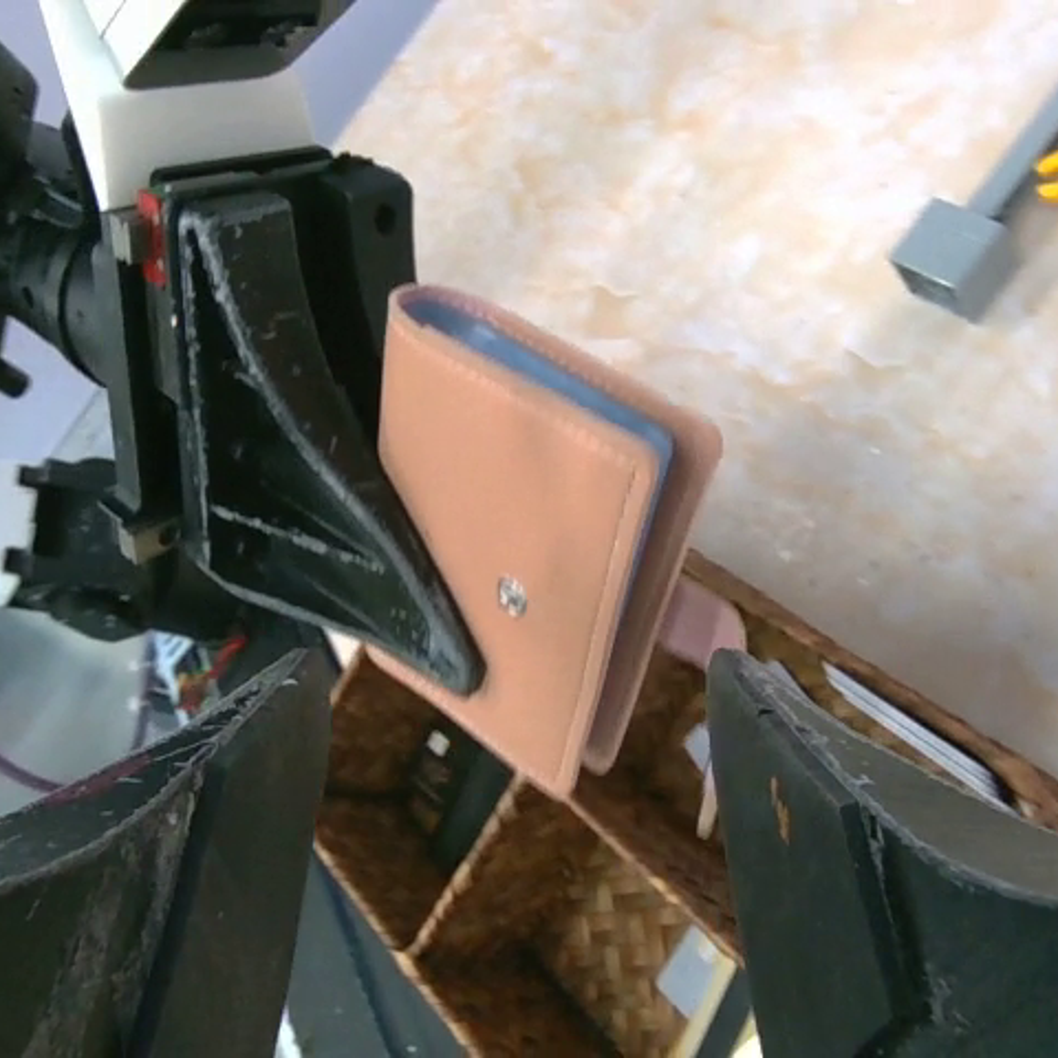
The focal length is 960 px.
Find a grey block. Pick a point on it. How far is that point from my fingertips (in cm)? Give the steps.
Where the fingertips would meet: pixel (519, 667), depth ≈ 14.9 cm
Grey block: pixel (955, 258), depth ≈ 35.6 cm
Ahead = object depth - fingertip depth = 35.6 - 14.9 = 20.7 cm
Right of the fingertips ≈ 15.8 cm
Down from the fingertips ≈ -12.4 cm
Distance = √(ahead² + right² + down²) = √(20.7² + 15.8² + (-12.4)²) = 28.8 cm
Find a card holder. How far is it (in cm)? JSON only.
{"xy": [547, 463], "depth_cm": 18.4}
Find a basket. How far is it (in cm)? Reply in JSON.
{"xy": [534, 935], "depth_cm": 41.3}
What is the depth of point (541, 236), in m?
0.542
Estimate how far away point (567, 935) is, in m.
0.411
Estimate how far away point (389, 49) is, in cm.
71.1
